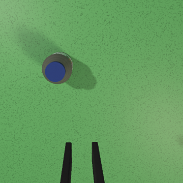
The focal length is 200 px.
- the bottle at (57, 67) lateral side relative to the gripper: left
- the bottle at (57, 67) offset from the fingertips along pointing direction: 8in
